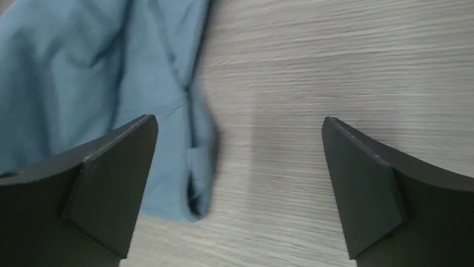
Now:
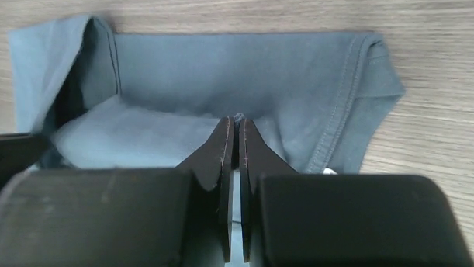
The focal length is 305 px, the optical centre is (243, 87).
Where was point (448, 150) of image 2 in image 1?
[367, 15]
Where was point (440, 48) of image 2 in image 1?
out of view
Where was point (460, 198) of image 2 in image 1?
[381, 51]
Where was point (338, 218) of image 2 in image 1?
on the gripper
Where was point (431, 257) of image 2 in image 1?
on the gripper
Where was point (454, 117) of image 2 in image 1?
out of view
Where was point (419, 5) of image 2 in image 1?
out of view
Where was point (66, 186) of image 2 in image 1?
on the gripper
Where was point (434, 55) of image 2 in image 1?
out of view
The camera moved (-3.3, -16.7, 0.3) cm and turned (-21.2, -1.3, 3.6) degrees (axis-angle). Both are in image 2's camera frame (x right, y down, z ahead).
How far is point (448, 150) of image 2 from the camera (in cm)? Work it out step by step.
Same point in image 1: (367, 15)
Lens distortion: small
Without the rotation = (367, 15) rotated by (21.2, 1.3, -3.6) degrees = (390, -134)
Shift in y = -134 − 150 = -284 px
Pixels from centre = -134 − 87 = -221 px
Depth = (focal length × move down − pixels from centre × move ahead) / shift = (305 × (-16.7) − (-221) × 0.3) / (-284) = (-5093.5 − (-66.3)) / (-284) = -5027.2 / (-284) = 17.7 cm
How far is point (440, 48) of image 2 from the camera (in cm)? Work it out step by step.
Same point in image 1: out of view, so can't triangulate
Estimated depth ≈ 17.2 cm
